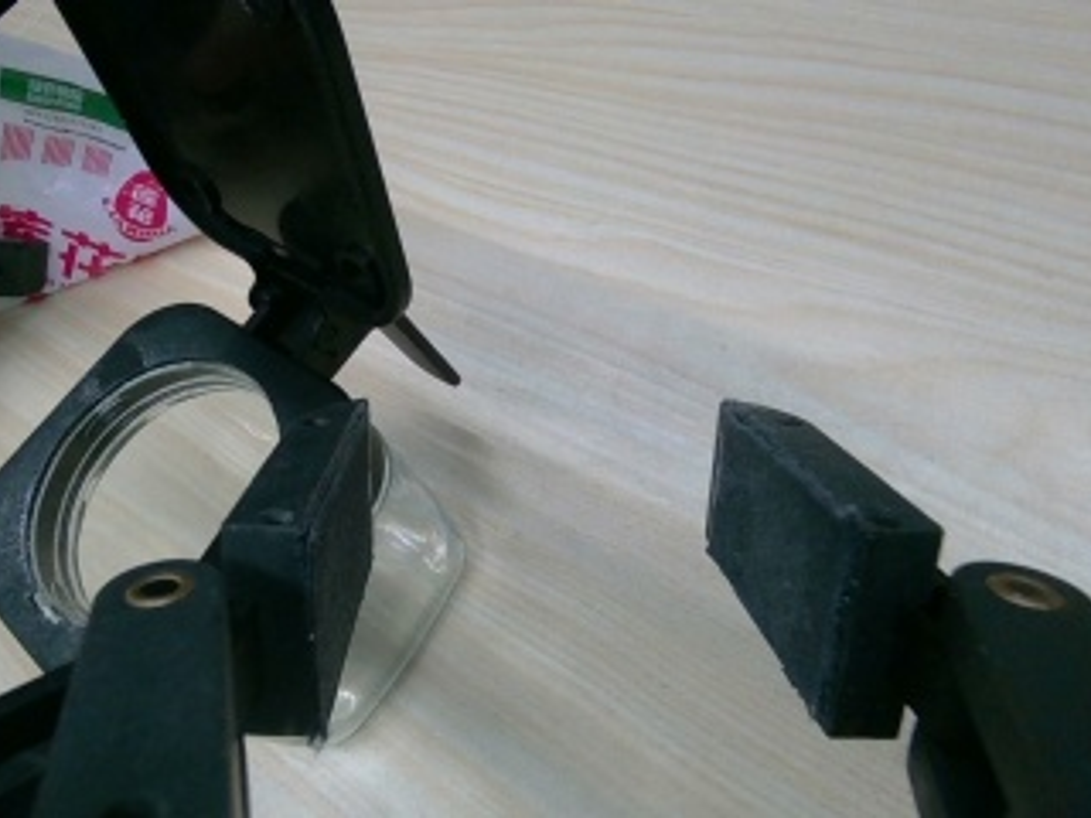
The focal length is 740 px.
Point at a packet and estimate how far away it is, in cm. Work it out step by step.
Location: (15, 165)
Edge pixels: (9, 237), (66, 54)
Apparent span = √((66 - 9)² + (237 - 54)²) = 192 px
Actual span ≈ 7.2 cm
Depth = focal length · actual span / apparent span = 740 · 7.2 / 192 = 27.8 cm
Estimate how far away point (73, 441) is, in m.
0.159
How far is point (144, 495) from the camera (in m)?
0.249
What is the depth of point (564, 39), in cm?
30.1
